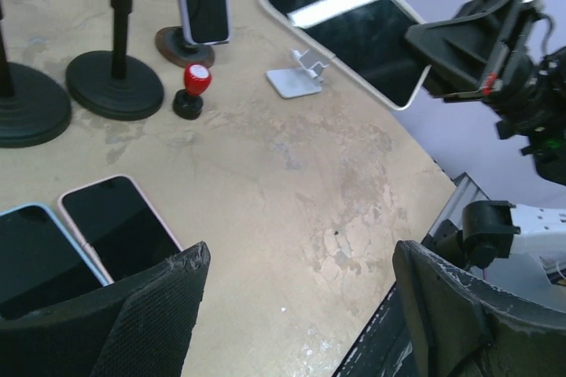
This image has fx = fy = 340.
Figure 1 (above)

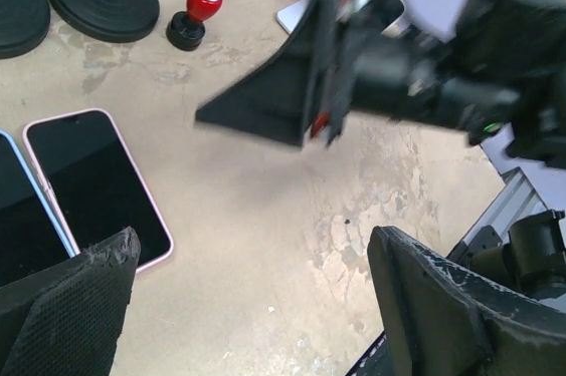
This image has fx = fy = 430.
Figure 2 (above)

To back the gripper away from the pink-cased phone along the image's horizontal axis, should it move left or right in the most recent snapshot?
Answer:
right
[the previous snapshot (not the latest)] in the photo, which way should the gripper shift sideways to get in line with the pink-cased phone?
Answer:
left
